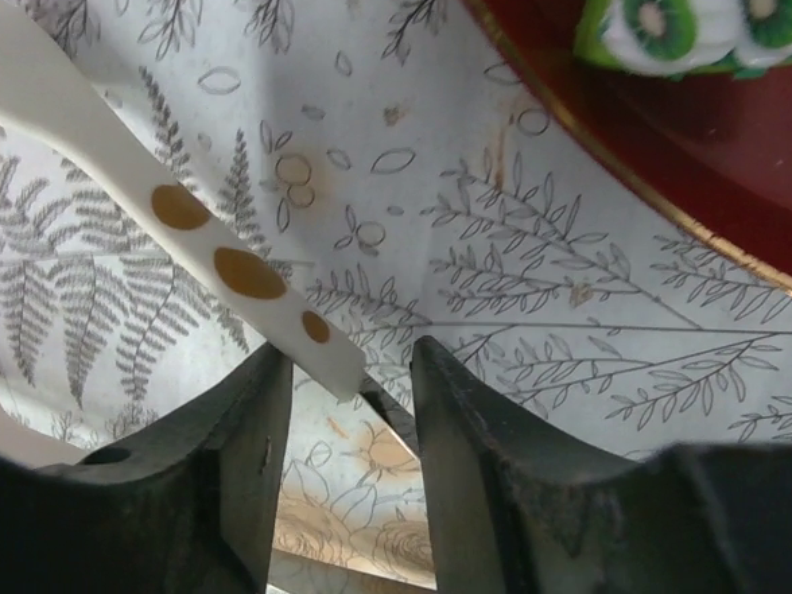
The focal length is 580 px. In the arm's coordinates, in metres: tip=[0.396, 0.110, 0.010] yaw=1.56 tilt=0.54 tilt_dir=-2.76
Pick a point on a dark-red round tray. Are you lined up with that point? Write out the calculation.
Dark-red round tray: at (771, 159)
Where the gripper would land: (351, 349)
Error right in the picture ~ 0.085 m
Error up in the picture ~ 0.051 m
Picture right, in the arm's axes = (cos(yaw), sin(yaw)) = (cos(1.56), sin(1.56)) = (0.011, 1.000)
Picture up, in the arm's axes = (-sin(yaw), cos(yaw)) = (-1.000, 0.011)
Move = error right * picture right + error up * picture up = 0.085 * (0.011, 1.000) + 0.051 * (-1.000, 0.011) = (-0.050, 0.086) m
Target = tip + move = (0.396, 0.110) + (-0.050, 0.086) = (0.346, 0.196) m
Distance to move = sqrt((-0.050)**2 + 0.086**2) = 0.099 m
Lined up (within 0.02 m)? 0.099 >= 0.02, so no
